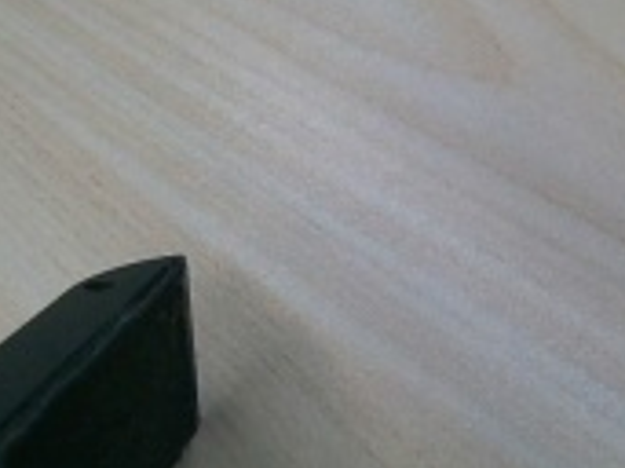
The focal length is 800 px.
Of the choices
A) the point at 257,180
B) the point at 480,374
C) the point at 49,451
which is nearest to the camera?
the point at 49,451

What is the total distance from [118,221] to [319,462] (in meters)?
0.047

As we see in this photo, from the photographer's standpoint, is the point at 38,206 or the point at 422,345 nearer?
the point at 422,345

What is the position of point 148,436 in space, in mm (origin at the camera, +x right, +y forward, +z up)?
(-15, 79, -19)

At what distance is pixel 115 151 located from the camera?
12.9 cm

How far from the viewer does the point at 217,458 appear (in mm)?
104

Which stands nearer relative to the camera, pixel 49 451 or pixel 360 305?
pixel 49 451

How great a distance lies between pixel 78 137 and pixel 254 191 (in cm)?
3.0

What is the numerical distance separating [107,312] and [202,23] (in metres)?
0.077

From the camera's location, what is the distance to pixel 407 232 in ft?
0.374

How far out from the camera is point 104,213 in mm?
124

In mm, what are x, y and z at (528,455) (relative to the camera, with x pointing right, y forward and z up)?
(27, 96, -28)

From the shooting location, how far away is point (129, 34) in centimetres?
14.0

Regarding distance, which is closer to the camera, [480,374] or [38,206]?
[480,374]

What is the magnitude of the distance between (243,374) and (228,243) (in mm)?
20

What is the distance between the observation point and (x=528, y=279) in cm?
10.7

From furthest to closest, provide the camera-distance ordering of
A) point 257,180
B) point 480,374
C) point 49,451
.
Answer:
1. point 257,180
2. point 480,374
3. point 49,451

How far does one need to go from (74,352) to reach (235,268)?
4.8 cm

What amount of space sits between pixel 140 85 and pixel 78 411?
3.08 inches

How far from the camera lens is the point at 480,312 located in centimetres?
10.6

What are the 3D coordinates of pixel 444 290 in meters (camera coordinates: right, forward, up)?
(0.018, 0.109, -0.008)

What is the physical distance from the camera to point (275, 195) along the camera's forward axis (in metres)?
0.121

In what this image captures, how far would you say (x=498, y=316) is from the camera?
0.347 feet
